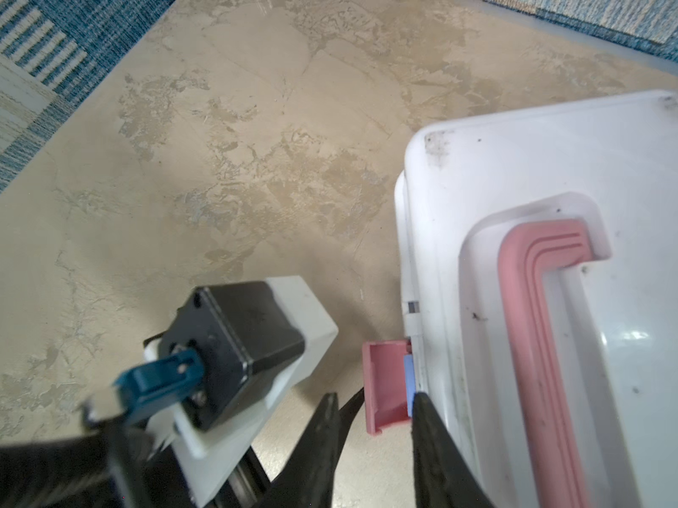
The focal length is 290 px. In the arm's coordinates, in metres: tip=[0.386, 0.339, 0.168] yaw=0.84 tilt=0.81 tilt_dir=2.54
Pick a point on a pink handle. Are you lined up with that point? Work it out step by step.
Pink handle: pixel (547, 246)
Going straight down, the gripper lands at: (391, 387)
Error right in the image ≈ 0.070 m
Error up in the image ≈ 0.056 m
Image right, in the arm's axes = (cos(yaw), sin(yaw)) = (cos(0.84), sin(0.84)) = (0.667, 0.745)
Image up, in the arm's axes = (-sin(yaw), cos(yaw)) = (-0.745, 0.667)
Move = error right × image right + error up × image up = 0.070 × (0.667, 0.745) + 0.056 × (-0.745, 0.667) = (0.005, 0.090) m
Goal = tip + move = (0.386, 0.339) + (0.005, 0.090) = (0.391, 0.429) m
Length of the move = √(0.005² + 0.090²) = 0.090 m
Lined up (within 0.02 m)? 0.090 ≥ 0.02, so no
